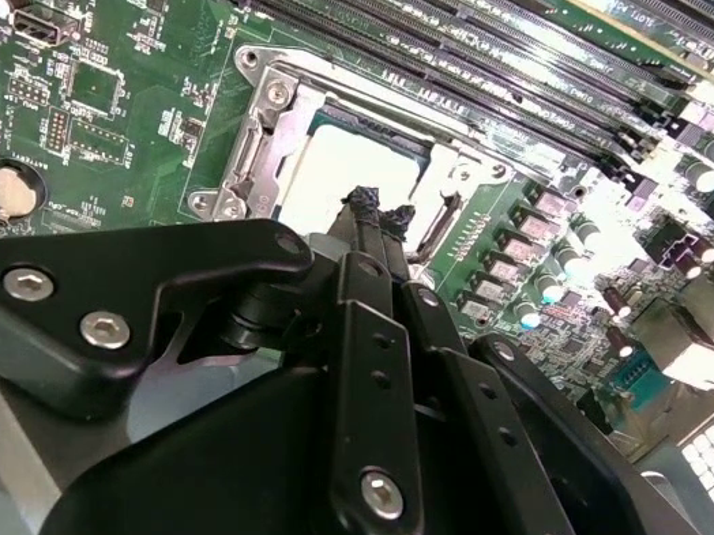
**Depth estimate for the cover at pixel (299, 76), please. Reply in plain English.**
It's 17.3 cm away.

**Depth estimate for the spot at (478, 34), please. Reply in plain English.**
It's 16.9 cm away.

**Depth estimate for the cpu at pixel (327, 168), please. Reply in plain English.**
It's 18.5 cm away.

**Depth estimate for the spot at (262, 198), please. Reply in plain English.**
It's 19.2 cm away.

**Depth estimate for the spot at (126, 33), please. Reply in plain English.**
It's 16.7 cm away.

